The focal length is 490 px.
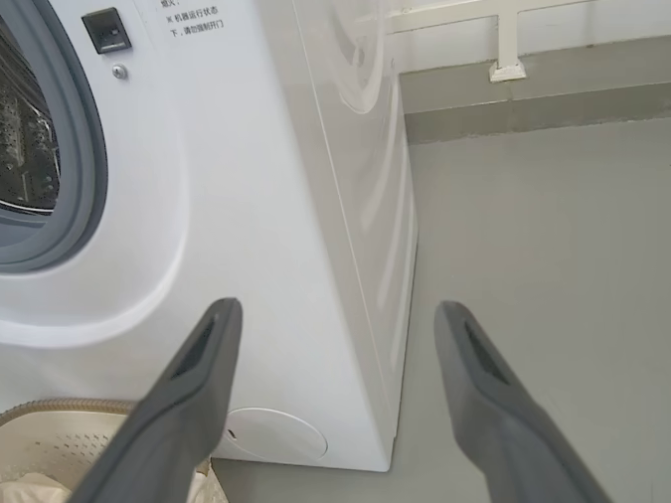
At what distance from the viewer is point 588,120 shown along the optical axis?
0.939m

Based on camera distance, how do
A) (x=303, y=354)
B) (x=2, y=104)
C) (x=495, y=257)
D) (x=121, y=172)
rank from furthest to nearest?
(x=495, y=257) > (x=2, y=104) > (x=303, y=354) > (x=121, y=172)

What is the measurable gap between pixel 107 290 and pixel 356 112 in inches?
9.92

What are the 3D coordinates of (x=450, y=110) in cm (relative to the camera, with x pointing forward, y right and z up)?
(97.3, 22.7, 27.8)

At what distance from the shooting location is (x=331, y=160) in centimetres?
31.9

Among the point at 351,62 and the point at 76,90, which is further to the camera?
the point at 351,62

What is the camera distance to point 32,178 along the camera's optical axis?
0.488 metres

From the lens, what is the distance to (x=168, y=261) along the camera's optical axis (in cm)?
35.5

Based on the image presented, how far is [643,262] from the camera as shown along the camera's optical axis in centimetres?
64.9

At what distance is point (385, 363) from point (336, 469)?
13.5cm

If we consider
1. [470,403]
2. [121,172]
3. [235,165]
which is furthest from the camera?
[121,172]

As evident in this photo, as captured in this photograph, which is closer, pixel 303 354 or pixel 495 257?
pixel 303 354

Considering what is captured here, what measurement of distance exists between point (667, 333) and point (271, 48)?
547 millimetres

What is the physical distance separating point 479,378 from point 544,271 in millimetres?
640

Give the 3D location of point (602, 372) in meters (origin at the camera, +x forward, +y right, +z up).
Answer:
(0.540, 0.287, -0.130)

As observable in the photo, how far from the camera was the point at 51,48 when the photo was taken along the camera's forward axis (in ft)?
0.886

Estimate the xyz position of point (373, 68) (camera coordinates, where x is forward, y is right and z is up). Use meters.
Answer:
(0.475, 0.036, 0.178)

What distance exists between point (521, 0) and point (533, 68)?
14.7cm

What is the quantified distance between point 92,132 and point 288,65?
0.463 feet

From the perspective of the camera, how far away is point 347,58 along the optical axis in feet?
1.233

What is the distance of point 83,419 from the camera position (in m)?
0.503

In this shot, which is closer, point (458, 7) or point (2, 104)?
point (2, 104)

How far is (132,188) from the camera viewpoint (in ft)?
1.085
